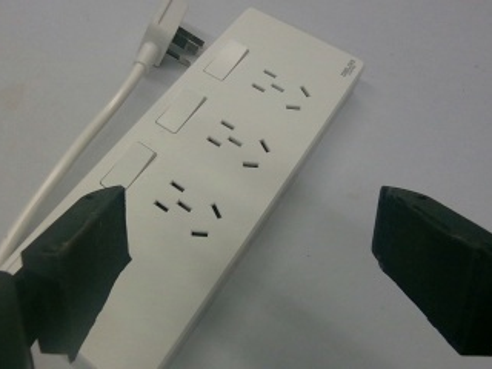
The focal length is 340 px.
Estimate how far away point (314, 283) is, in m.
0.171
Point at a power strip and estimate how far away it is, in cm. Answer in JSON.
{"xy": [205, 160], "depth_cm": 17.2}
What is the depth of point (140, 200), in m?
0.163
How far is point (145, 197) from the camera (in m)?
0.164
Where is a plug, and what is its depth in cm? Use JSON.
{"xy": [168, 40], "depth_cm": 20.2}
